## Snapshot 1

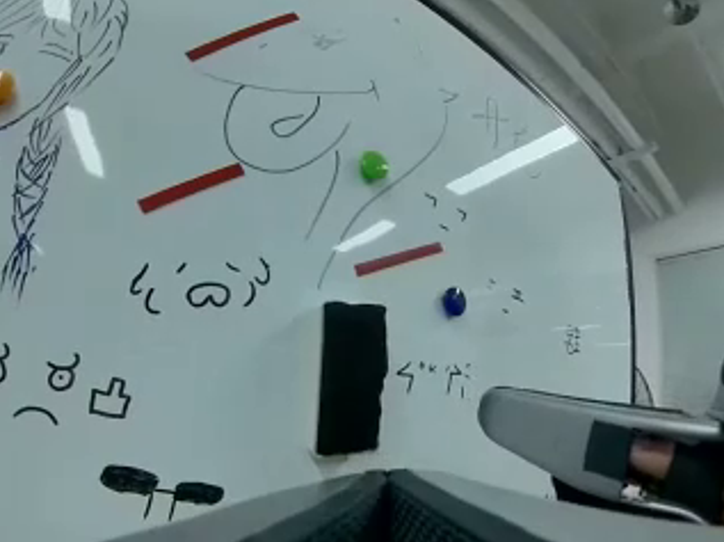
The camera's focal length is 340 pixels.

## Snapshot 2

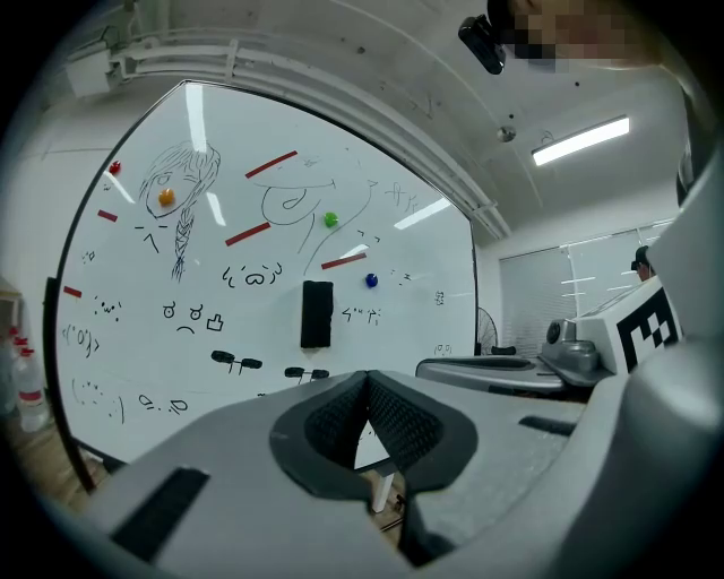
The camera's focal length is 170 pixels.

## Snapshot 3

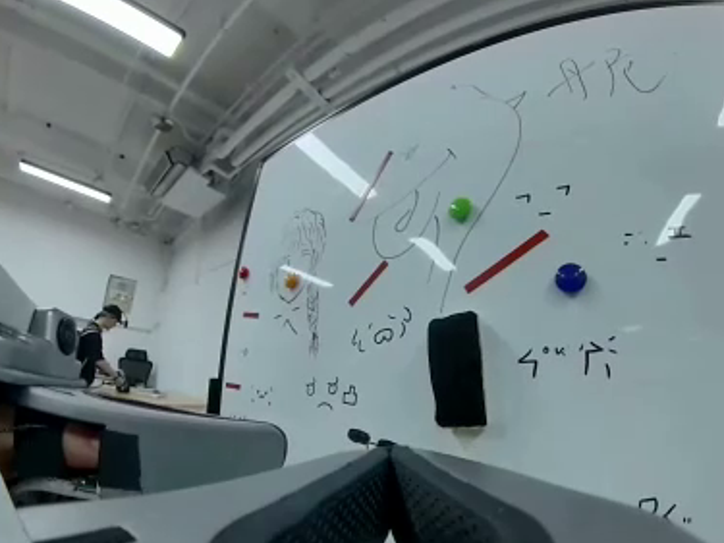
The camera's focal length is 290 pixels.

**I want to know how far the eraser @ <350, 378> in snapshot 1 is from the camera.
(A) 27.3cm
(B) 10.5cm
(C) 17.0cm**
A

